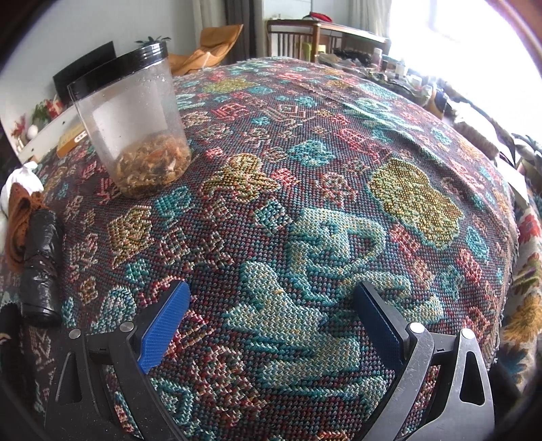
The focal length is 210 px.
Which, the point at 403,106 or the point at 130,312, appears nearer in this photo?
the point at 130,312

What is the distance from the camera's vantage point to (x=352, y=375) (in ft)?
0.272

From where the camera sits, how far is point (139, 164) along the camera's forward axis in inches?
5.51

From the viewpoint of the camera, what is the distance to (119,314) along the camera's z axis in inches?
3.97

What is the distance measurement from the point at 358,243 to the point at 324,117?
0.182 meters

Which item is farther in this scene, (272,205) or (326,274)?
(272,205)

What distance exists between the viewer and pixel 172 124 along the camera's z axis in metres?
0.141

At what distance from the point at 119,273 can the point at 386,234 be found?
7.56 inches

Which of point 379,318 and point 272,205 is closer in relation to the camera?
point 379,318

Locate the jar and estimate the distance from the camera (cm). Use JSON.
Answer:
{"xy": [135, 125], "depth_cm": 11.5}

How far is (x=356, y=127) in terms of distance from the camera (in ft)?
0.728

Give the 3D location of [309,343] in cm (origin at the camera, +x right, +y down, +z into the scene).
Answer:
(2.1, 6.2, 9.5)

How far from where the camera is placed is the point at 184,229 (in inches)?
5.45

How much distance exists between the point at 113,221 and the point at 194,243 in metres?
0.089

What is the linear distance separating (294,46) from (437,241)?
2.295m

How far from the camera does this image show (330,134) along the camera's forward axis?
210 mm

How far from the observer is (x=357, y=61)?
0.617 metres

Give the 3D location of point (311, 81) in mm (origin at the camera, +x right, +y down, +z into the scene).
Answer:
(83, -272, 328)
